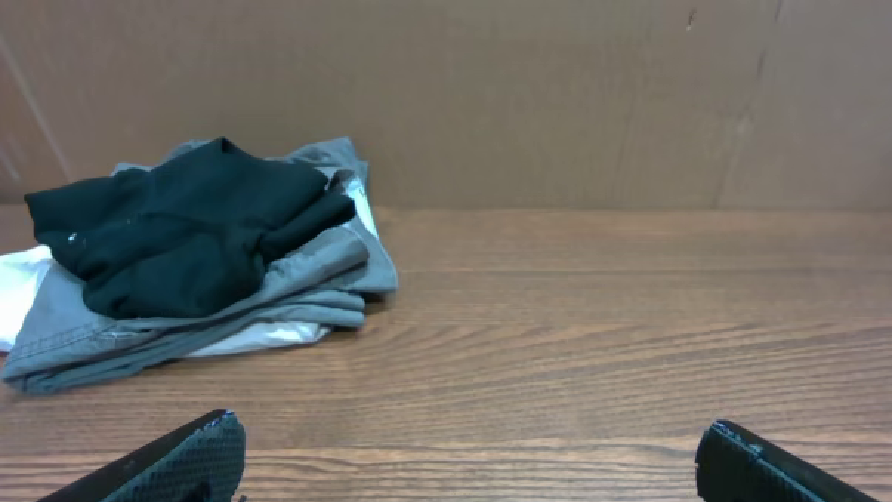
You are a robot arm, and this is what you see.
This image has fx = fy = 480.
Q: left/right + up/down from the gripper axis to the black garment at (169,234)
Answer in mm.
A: 227 millimeters left; 62 millimeters down.
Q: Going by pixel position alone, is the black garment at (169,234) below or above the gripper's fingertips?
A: Above.
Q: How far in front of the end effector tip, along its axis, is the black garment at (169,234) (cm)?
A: 25.7 centimeters.
